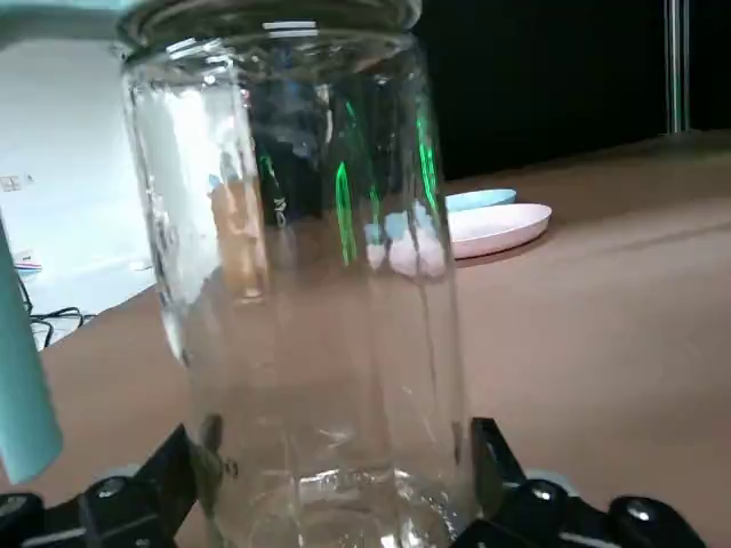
the white plate at x=486, y=225 z-depth = 55 cm
the lid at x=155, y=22 above/below tool axis (wrist cam) = up: 10 cm
gripper lateral delta to the white plate at x=486, y=225 = right: 15 cm
distance from fingertips to the jar = 11 cm
